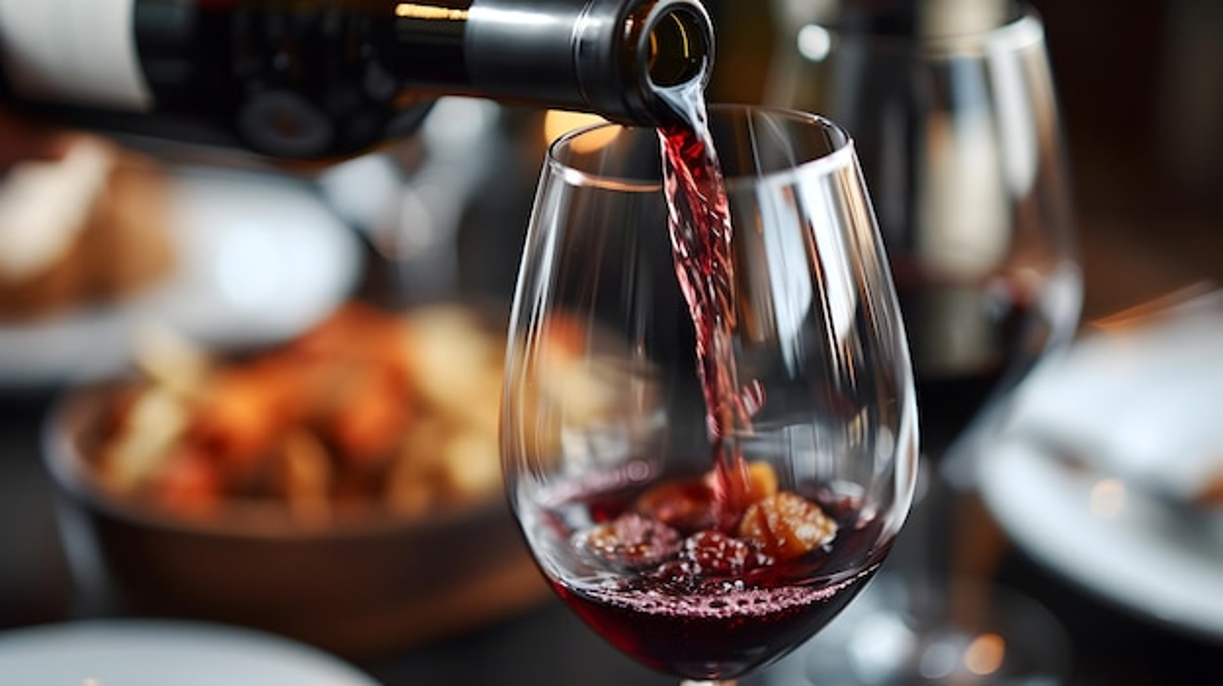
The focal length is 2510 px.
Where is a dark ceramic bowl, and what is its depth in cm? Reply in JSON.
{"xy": [282, 557], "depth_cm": 75.7}
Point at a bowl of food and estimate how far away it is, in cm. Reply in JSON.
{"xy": [301, 483], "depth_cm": 78.1}
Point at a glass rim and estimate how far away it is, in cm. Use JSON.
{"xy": [729, 182], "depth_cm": 58.3}
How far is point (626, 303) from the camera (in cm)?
61.0
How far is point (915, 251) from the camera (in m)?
0.766
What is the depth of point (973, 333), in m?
0.763
